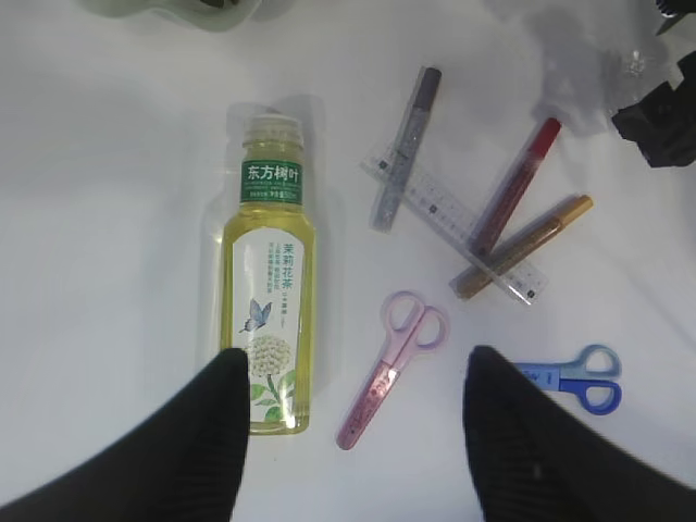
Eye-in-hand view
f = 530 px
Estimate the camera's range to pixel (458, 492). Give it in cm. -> Maybe 40.9 centimetres.
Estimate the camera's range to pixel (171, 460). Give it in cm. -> Roughly 7.5 centimetres from the viewpoint.
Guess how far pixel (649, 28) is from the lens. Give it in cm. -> Close to 44.7 centimetres.
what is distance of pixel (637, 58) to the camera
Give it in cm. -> The depth is 44.4 centimetres.
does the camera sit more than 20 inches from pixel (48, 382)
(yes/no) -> No.
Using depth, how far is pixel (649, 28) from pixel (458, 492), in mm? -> Somewhere around 404 millimetres.
